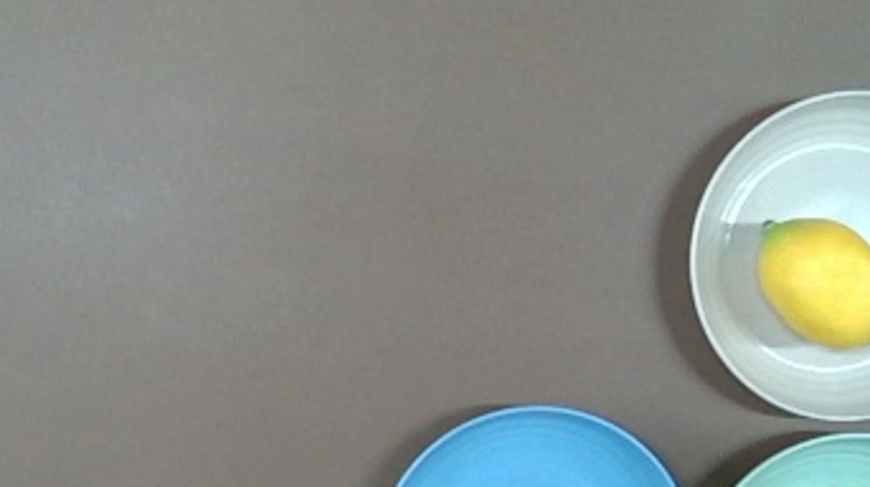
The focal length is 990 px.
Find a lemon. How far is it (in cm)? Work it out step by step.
Location: (825, 280)
Endpoints: (784, 320), (863, 241)
Size in pixels = √((863 - 784)² + (320 - 241)²) = 112 px
True size ≈ 6.2 cm
Depth = focal length · true size / size in pixels = 990 · 6.2 / 112 = 54.8 cm
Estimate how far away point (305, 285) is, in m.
0.617
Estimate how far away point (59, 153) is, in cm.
60.8
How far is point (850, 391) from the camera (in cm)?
61.6
